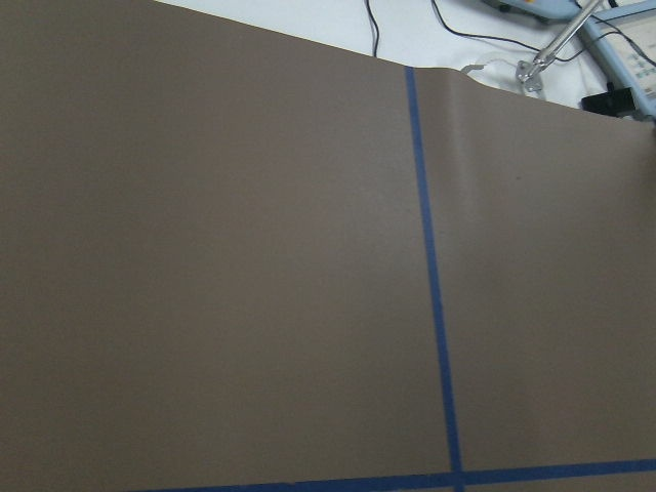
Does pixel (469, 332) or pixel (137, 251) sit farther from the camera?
pixel (469, 332)
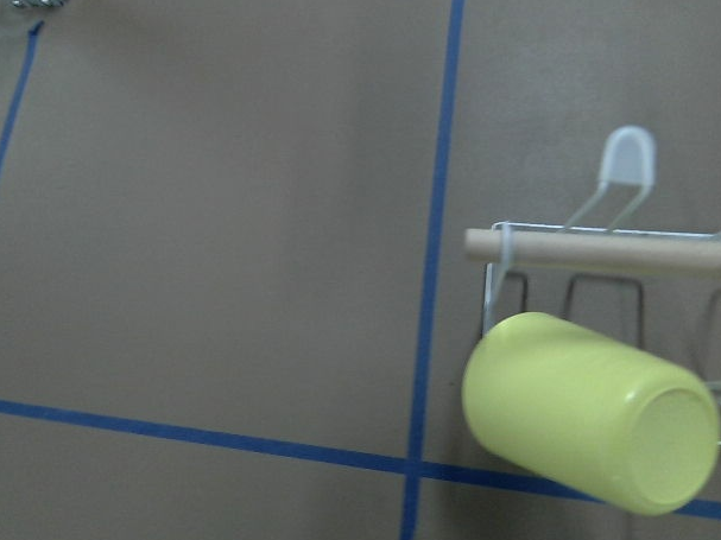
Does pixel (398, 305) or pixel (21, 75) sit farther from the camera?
pixel (21, 75)
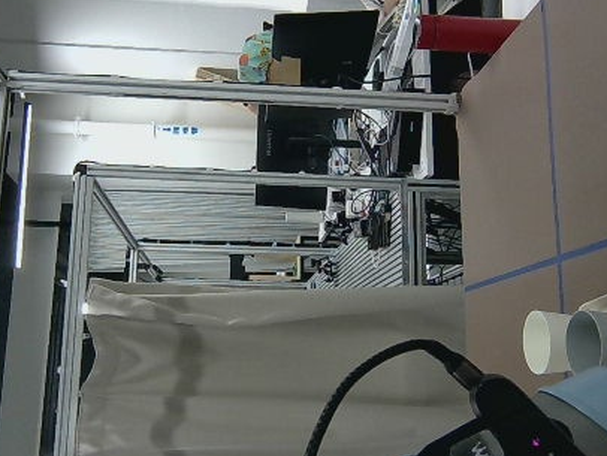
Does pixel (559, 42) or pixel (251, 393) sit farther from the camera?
pixel (251, 393)
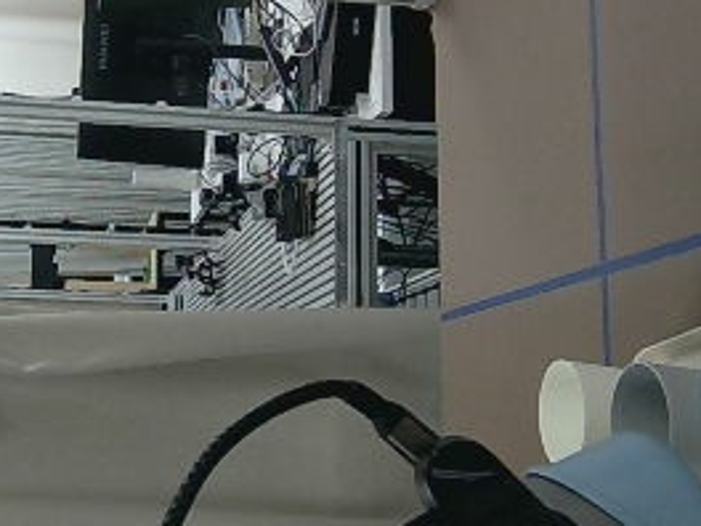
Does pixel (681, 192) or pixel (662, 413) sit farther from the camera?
pixel (681, 192)
